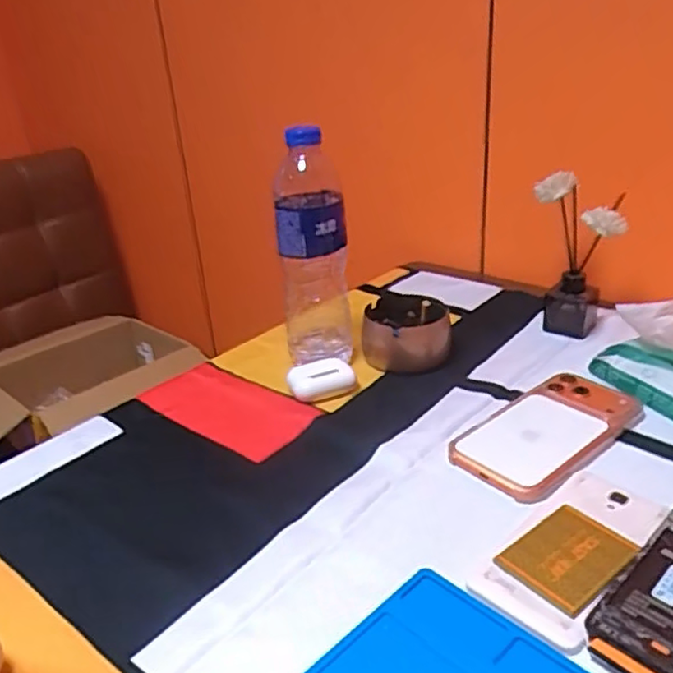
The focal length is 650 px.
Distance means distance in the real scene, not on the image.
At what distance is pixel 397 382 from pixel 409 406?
5.2 cm

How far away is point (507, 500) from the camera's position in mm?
449

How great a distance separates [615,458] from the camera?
49.3 cm

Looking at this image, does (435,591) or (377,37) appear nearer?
(435,591)

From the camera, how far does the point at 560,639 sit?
34.9cm

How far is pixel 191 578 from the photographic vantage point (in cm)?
40.3

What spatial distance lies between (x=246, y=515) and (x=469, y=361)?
281 mm

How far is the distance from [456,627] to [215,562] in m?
0.155

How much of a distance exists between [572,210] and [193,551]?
503 millimetres

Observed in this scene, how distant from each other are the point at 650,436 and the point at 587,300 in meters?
0.198

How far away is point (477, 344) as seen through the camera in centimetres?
65.9

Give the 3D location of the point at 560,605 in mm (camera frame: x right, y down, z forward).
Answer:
(125, 151, 363)

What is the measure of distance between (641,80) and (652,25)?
7.1 centimetres

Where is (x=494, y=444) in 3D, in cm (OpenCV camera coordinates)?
(12.1, 8.3, 49.7)

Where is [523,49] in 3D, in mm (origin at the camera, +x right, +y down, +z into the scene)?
(193, -297, 670)

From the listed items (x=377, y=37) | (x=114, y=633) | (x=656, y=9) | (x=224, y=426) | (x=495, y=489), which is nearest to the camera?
(x=114, y=633)

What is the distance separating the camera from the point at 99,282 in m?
1.363

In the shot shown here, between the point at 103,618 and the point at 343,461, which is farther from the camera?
the point at 343,461

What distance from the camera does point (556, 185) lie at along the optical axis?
2.165 ft

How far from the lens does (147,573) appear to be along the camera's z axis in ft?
1.347

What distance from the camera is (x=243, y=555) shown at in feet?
1.375

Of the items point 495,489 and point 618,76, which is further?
point 618,76

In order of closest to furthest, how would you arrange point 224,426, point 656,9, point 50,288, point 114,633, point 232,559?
point 114,633
point 232,559
point 224,426
point 656,9
point 50,288
